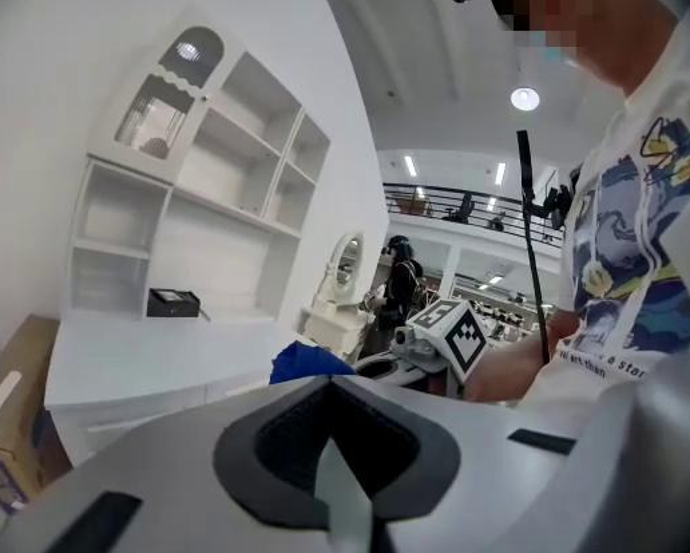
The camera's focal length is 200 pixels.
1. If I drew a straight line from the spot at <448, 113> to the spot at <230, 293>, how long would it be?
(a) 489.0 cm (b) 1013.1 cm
a
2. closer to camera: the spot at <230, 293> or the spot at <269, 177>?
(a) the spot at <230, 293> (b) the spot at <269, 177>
b
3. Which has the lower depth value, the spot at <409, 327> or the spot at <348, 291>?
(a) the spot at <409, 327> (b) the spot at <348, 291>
a
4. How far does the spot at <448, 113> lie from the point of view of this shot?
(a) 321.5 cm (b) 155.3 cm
a
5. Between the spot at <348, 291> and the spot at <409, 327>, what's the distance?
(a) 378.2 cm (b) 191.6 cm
b
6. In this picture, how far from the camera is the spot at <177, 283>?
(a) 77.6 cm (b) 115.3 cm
a
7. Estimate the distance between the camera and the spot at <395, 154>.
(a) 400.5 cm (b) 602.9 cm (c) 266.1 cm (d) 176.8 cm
a
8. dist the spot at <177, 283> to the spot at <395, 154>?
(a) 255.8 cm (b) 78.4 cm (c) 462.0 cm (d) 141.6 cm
c
